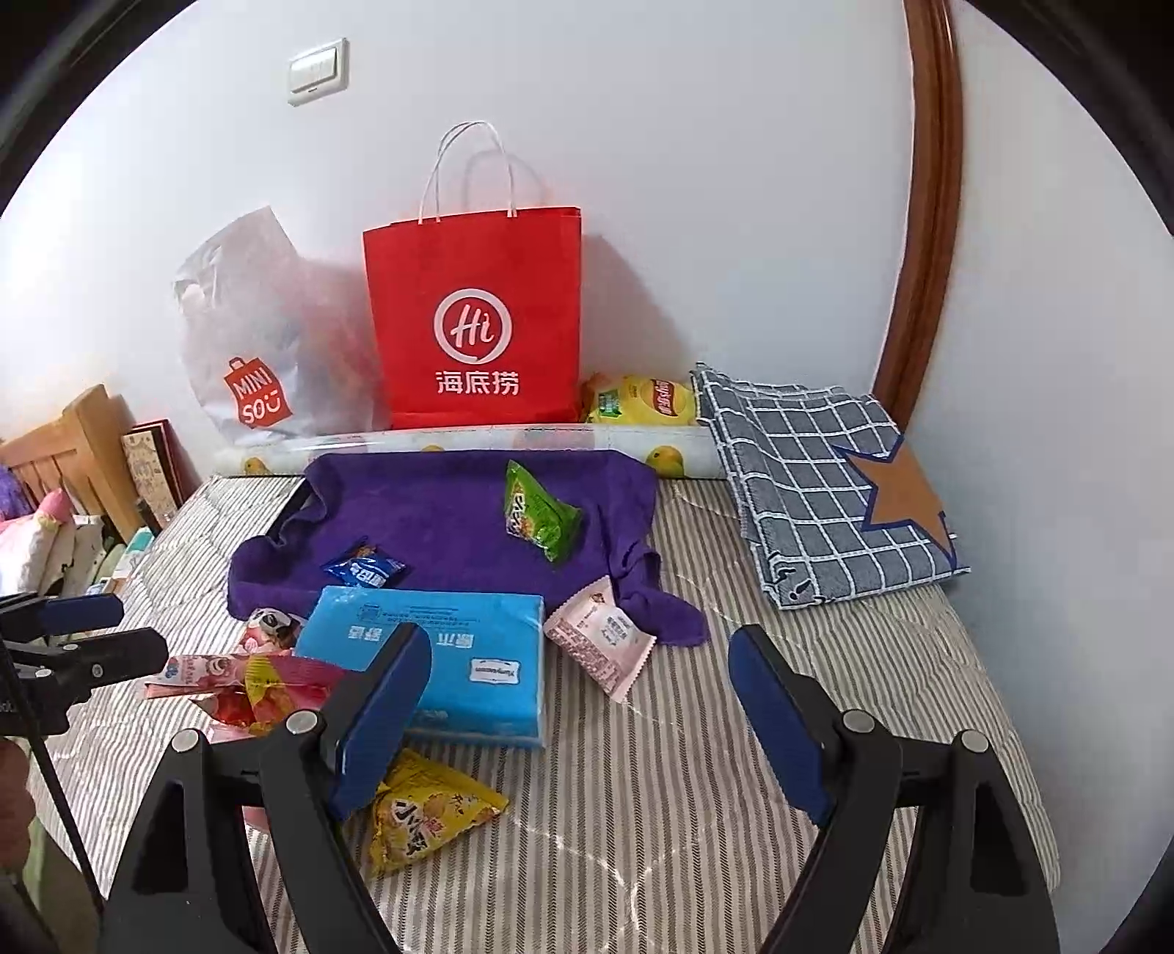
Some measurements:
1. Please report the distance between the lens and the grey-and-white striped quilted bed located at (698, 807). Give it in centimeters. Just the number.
21.9
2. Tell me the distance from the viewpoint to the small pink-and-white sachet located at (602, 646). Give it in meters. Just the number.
0.278
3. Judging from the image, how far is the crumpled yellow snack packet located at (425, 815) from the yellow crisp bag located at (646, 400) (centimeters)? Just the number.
49.4
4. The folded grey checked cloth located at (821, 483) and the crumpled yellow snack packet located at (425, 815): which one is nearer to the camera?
crumpled yellow snack packet
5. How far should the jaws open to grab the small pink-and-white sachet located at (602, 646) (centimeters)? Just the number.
4.4
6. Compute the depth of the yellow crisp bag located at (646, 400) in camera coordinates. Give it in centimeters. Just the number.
54.7
